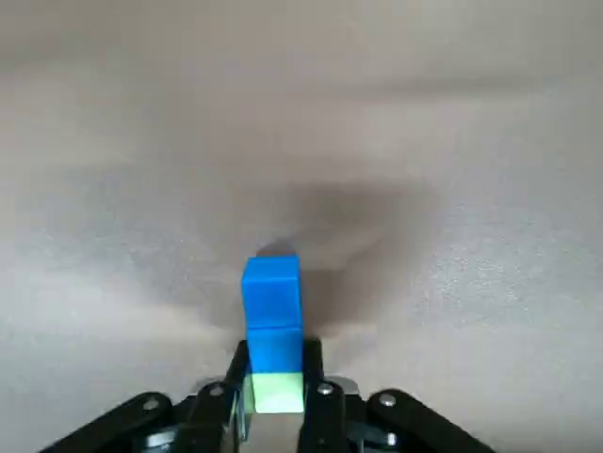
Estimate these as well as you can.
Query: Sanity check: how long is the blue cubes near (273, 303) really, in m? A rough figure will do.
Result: 0.06 m.
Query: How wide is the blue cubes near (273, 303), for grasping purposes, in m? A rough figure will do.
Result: 0.02 m.
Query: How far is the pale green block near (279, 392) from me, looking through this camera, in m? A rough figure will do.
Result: 0.13 m.
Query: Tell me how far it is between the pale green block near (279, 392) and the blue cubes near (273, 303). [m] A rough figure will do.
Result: 0.04 m.
